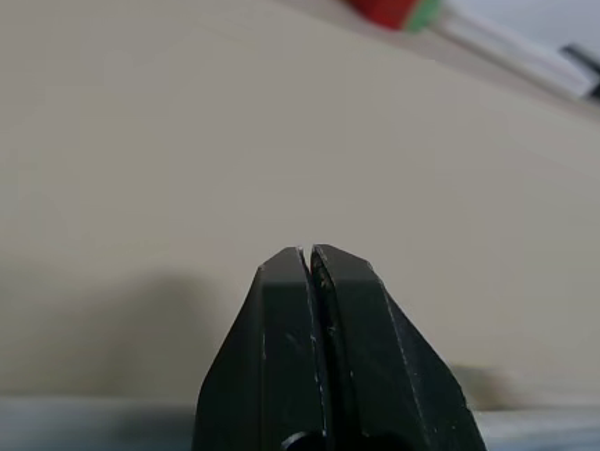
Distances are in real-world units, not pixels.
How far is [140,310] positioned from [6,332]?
0.078ft

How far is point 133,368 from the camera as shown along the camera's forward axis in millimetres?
84

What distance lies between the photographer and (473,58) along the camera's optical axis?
0.54m

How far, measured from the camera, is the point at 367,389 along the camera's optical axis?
0.207 feet

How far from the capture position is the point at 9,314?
86mm

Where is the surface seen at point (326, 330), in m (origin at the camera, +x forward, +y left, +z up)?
(0.072, -0.003, -0.014)

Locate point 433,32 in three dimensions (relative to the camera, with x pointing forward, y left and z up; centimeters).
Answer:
(56.5, -13.5, 19.8)

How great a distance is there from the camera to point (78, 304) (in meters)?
0.09

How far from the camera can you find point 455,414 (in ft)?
0.21

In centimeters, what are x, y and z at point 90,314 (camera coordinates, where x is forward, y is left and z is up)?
(9.4, 3.7, -1.6)

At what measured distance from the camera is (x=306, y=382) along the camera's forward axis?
63 mm

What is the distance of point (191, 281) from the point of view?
0.374 feet

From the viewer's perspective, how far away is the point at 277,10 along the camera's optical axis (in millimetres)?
331
